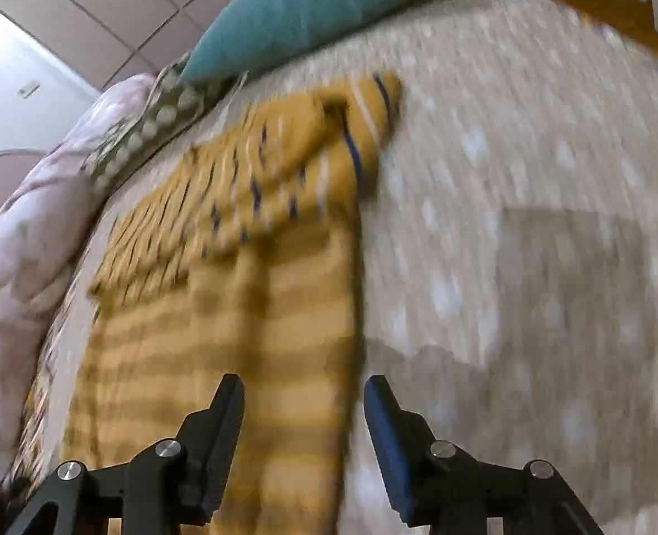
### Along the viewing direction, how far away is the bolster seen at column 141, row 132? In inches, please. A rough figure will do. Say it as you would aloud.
twenty-one inches

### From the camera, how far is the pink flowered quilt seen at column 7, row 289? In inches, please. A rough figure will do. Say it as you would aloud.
eighteen inches

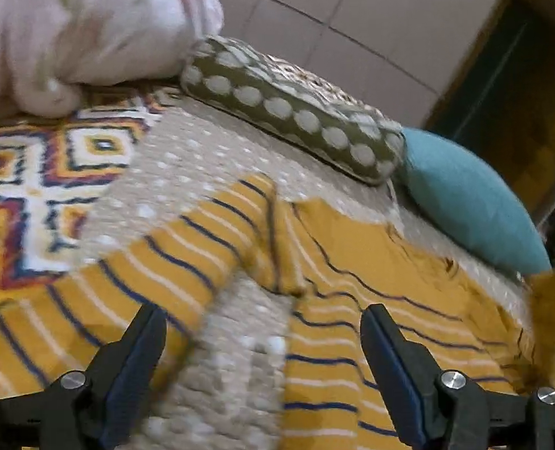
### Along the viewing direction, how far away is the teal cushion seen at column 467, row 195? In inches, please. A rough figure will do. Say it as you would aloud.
twenty-three inches

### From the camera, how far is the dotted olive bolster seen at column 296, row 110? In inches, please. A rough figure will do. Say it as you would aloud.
twenty-two inches

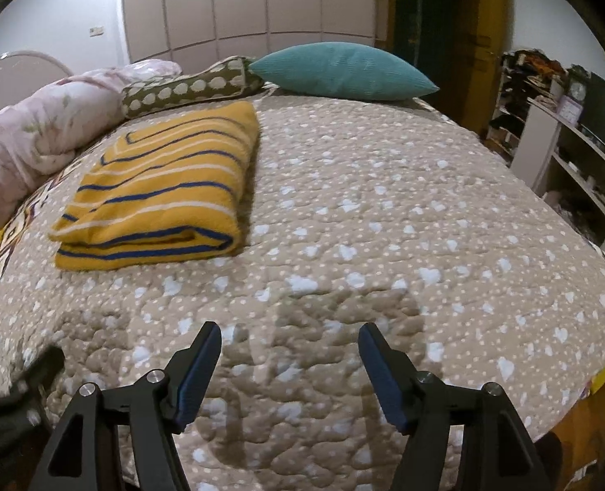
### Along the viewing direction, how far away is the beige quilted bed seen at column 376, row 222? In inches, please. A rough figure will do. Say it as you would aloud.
nine inches

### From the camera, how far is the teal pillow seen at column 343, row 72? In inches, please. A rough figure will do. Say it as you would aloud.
eighteen inches

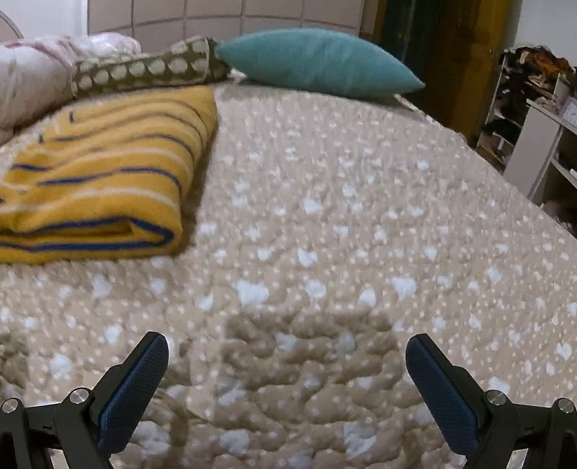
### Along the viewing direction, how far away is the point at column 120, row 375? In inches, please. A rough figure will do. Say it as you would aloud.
three inches

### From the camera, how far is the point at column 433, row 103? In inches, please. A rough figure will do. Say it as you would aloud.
one hundred one inches

